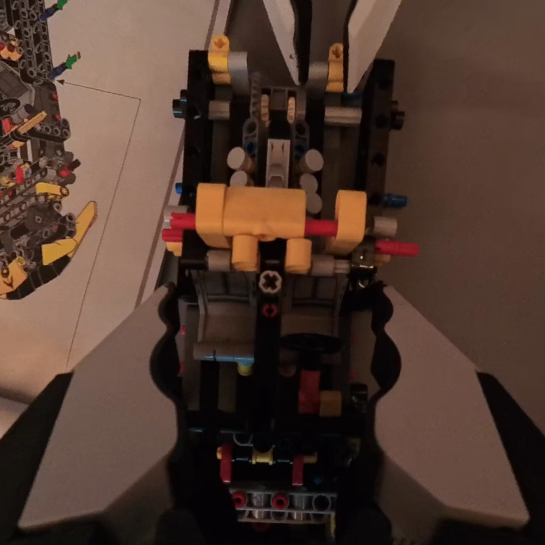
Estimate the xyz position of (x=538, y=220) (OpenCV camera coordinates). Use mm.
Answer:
(121, -22, 172)

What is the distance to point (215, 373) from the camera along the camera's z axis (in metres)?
0.148

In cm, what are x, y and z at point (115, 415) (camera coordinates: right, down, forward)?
(-3.3, 3.1, 7.5)

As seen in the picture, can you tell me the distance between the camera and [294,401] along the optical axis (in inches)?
5.31

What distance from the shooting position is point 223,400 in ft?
0.489

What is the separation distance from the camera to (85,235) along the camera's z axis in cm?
18.0

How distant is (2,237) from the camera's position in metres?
0.181

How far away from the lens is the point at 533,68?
18.4 centimetres

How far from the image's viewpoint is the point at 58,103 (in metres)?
0.192

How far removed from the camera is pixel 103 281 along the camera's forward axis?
0.575 feet

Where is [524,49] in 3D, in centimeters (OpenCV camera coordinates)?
(11.7, -10.0, 18.5)

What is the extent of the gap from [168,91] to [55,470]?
17.3cm

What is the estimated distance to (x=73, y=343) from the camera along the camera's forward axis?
170 mm
